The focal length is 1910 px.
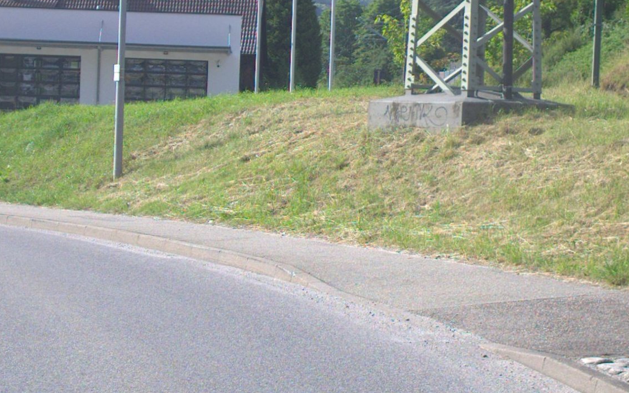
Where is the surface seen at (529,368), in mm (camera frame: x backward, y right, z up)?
(-11228, 1251, -998)

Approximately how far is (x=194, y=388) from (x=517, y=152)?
13.0 meters

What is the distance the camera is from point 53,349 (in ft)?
39.2

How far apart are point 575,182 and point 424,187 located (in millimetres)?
2726

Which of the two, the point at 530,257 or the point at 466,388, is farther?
the point at 530,257

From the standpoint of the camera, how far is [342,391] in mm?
10177

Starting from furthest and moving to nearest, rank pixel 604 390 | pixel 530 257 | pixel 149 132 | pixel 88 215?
1. pixel 149 132
2. pixel 88 215
3. pixel 530 257
4. pixel 604 390

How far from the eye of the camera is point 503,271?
17.1 metres

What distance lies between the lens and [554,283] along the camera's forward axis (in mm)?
15817

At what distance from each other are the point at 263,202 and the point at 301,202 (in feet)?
1.76

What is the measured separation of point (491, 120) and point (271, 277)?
7.50m

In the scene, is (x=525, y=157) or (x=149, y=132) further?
(x=149, y=132)

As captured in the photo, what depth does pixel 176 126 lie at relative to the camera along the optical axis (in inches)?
1256

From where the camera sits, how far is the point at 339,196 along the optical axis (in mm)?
23875

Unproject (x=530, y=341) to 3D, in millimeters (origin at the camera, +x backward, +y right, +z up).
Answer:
(-12323, 1386, -921)

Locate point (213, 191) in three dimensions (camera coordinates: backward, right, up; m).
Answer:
(-26.46, -1.40, 0.07)

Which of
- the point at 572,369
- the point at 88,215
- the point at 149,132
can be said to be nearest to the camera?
the point at 572,369

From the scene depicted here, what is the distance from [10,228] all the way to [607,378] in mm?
14879

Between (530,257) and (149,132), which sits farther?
(149,132)

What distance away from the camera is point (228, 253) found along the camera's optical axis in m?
20.0

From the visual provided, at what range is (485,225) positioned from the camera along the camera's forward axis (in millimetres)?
19674

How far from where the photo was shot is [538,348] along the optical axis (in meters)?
11.7

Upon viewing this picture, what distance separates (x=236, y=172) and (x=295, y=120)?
6.27 feet
